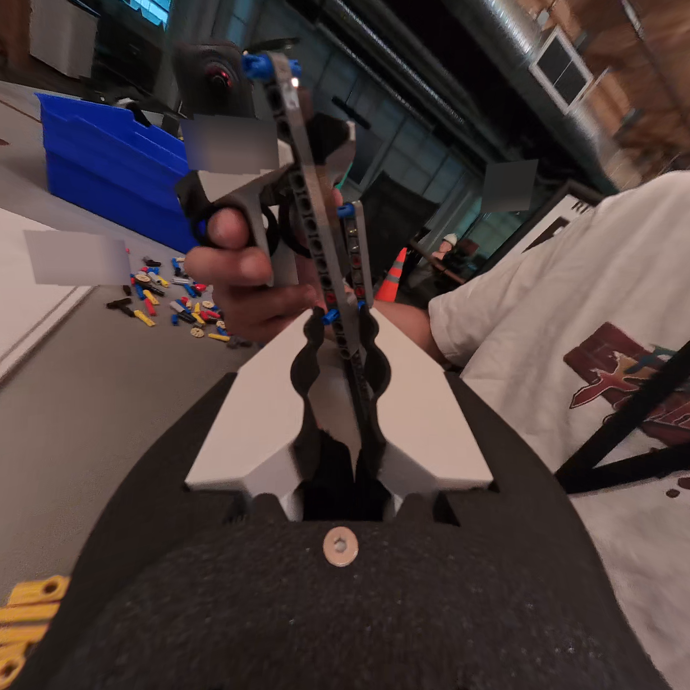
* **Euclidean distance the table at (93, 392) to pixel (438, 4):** 5.17 m.
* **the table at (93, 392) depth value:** 0.20 m.
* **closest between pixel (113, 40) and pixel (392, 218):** Pixel (392, 218).
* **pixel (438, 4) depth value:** 3.32 m.
